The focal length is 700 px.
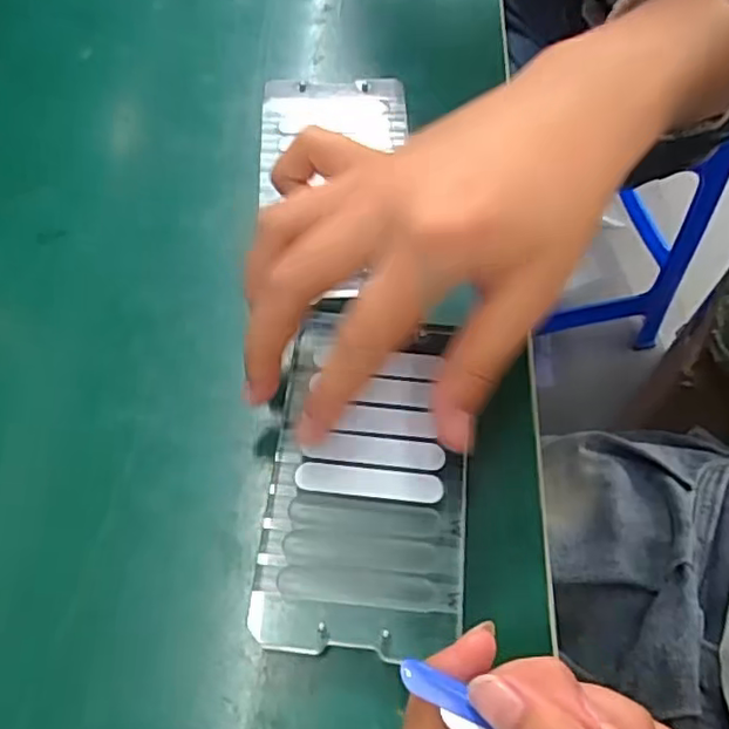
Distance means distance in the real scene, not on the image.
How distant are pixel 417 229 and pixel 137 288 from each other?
5.79 inches

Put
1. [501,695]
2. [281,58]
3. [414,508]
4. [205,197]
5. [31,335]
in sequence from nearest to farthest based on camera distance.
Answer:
[501,695], [414,508], [31,335], [205,197], [281,58]

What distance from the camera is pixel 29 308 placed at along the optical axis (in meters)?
0.29

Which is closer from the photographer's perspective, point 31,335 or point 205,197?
point 31,335

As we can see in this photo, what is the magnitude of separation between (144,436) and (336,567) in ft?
0.29

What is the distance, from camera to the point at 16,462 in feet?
0.84

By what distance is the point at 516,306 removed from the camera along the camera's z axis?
22.0cm

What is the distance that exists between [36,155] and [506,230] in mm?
238

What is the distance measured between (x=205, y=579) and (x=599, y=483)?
0.27 m

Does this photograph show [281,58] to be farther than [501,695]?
Yes

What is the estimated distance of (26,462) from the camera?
0.839 feet

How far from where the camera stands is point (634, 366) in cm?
109.3

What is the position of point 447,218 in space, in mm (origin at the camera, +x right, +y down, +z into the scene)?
(24, -42, 200)

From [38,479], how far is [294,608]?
10.6cm

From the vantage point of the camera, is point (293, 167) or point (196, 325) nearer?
point (293, 167)

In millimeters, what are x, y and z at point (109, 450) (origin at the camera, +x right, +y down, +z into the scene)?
(-95, 32, 260)

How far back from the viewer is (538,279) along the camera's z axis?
219 mm

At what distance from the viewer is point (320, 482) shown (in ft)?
0.80

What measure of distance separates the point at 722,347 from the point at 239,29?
0.42m

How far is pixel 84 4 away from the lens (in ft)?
1.23

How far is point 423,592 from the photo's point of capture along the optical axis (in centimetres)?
22.8

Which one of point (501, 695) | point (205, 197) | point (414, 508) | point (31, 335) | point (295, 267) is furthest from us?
point (205, 197)

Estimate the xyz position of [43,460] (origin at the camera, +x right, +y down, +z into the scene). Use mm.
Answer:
(-118, 35, 257)
